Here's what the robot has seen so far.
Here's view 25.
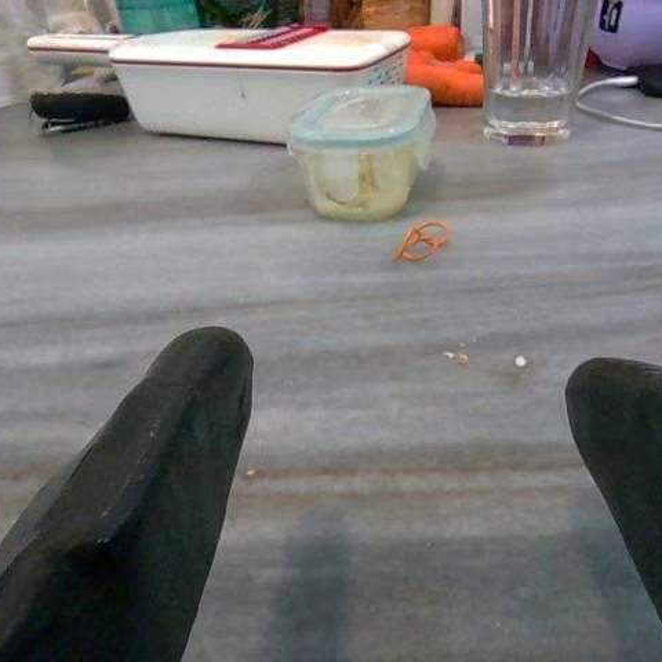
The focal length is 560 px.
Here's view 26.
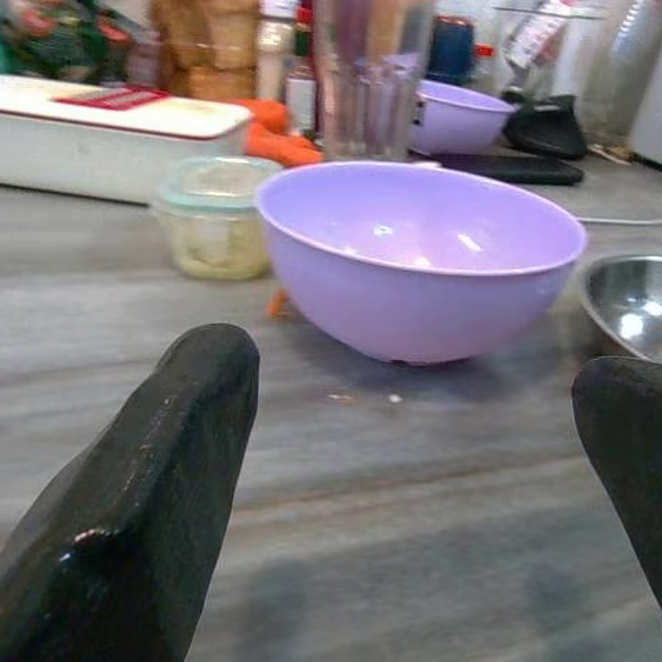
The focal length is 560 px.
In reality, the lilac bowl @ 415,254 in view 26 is 113 mm wide.
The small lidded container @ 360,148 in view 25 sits 248 mm from the camera.
